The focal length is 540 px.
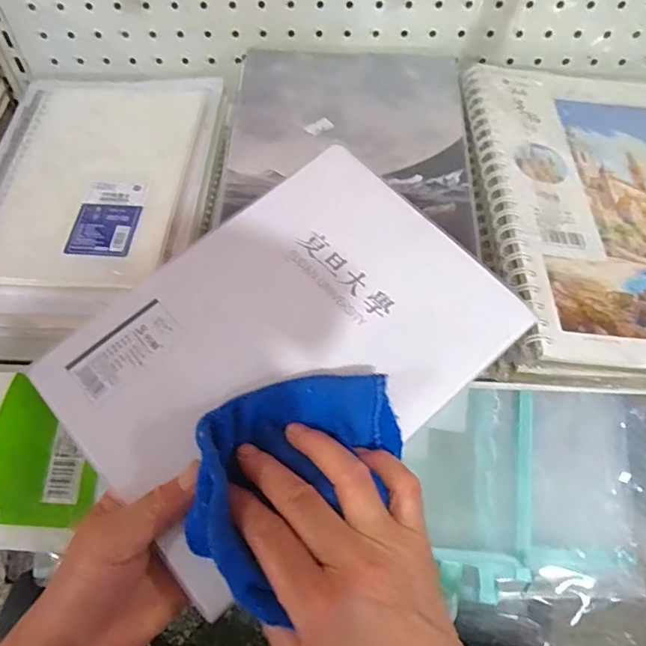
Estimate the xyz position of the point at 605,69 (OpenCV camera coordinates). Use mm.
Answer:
(252, -229, 520)

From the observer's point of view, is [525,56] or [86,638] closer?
[86,638]

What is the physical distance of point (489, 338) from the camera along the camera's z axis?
33.5 centimetres

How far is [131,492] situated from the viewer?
0.287m

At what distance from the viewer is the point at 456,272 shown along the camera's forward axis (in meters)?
0.345

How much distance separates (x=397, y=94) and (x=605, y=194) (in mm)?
178

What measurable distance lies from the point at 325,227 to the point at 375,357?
9.3 centimetres

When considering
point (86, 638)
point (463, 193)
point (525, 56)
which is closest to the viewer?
point (86, 638)

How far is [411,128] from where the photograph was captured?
1.428 ft

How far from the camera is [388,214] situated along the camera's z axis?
358 millimetres

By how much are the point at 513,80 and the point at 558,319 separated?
0.802ft

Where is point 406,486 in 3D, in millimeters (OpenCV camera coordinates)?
(40, 83, 275)

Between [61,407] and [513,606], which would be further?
[513,606]

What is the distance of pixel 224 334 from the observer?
1.072ft

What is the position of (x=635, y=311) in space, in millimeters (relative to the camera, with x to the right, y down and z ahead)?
(203, -7, 375)

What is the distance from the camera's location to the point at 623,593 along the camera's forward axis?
51.7cm

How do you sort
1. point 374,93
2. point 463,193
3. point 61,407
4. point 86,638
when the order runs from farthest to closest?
point 374,93 → point 463,193 → point 61,407 → point 86,638

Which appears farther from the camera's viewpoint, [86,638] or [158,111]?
[158,111]

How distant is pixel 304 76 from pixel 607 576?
52.6 cm

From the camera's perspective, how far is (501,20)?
1.591 ft

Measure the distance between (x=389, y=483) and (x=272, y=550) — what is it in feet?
0.222

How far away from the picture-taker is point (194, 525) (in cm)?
26.6

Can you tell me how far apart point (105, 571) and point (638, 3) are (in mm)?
574
